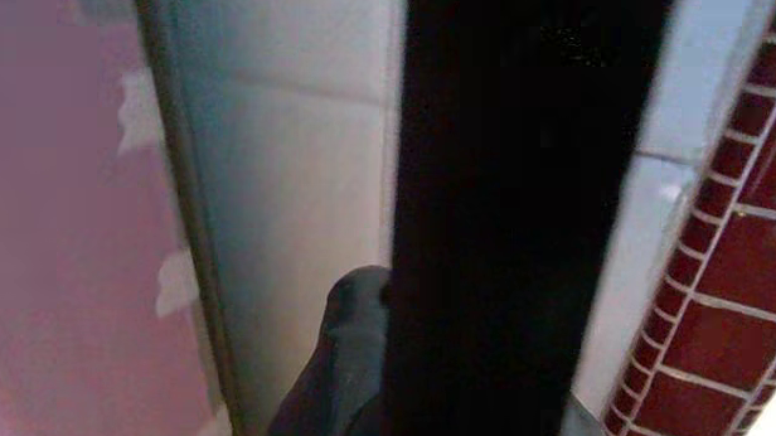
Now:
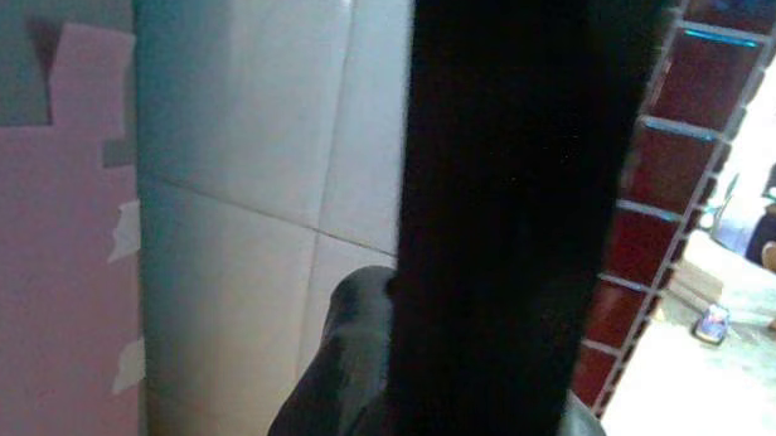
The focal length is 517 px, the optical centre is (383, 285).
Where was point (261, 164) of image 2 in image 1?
[306, 25]
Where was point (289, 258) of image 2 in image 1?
[352, 148]
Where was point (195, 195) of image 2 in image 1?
[241, 84]
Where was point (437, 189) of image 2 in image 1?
on the gripper
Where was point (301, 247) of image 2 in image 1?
[365, 130]
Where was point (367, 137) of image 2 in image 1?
out of view
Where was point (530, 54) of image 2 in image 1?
on the gripper
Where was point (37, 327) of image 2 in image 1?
[31, 230]
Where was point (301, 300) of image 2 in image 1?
[373, 200]
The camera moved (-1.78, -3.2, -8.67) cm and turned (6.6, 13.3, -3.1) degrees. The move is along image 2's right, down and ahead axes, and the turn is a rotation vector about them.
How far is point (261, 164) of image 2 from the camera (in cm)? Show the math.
In image 1: (306, 25)
Lens distortion: small
Corrected for the turn = (306, 25) rotated by (-6.6, -13.3, 3.1) degrees = (197, 76)
Disparity in y = 76 - 164 = -88 px
Pixels from centre = 76 - 285 = -209 px
Depth = (focal length * move down - pixels from centre * move ahead) / disparity = (517 * (-3.2) - (-209) * (-8.67)) / (-88) = (-1654.4 - 1812.03) / (-88) = -3466.43 / (-88) = 39.4 cm
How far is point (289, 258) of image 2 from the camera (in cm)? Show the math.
In image 1: (352, 148)
Lens distortion: small
Corrected for the turn = (352, 148) rotated by (-6.6, -13.3, 3.1) degrees = (236, 201)
Disparity in y = 201 - 258 = -57 px
Pixels from centre = 201 - 285 = -84 px
Depth = (focal length * move down - pixels from centre * move ahead) / disparity = (517 * (-3.2) - (-84) * (-8.67)) / (-57) = (-1654.4 - 728.28) / (-57) = -2382.68 / (-57) = 41.8 cm
